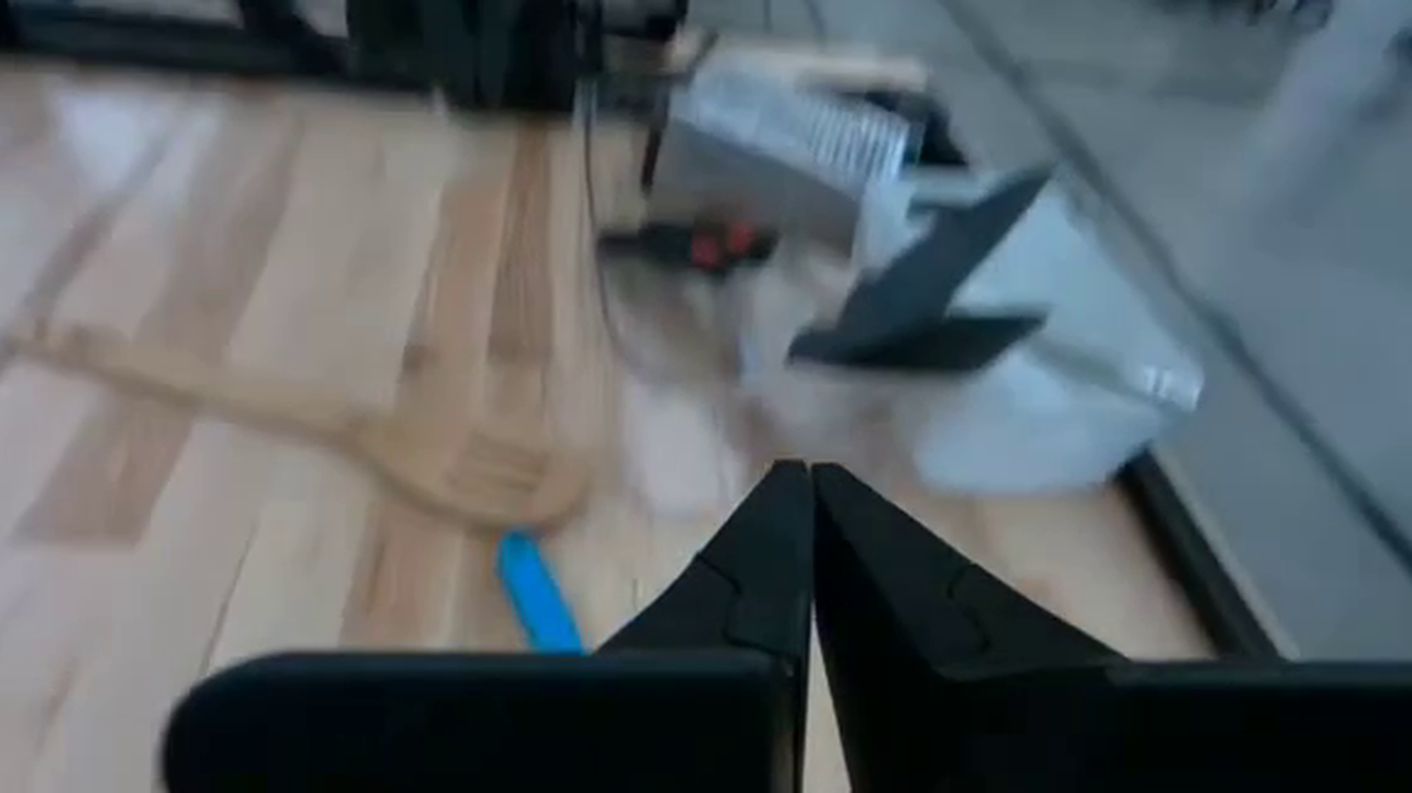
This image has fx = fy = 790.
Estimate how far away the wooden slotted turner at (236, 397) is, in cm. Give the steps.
Physical size ~ 30.1 cm
Edge pixels: (17, 328), (576, 504)
Apparent size = sqrt((576 - 17)**2 + (504 - 328)**2) = 586 px
Distance from the camera = focal length * physical size / apparent size = 790 * 30.1 / 586 = 40.6 cm
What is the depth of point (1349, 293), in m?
2.487
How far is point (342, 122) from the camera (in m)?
0.584
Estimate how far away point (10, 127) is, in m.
0.510
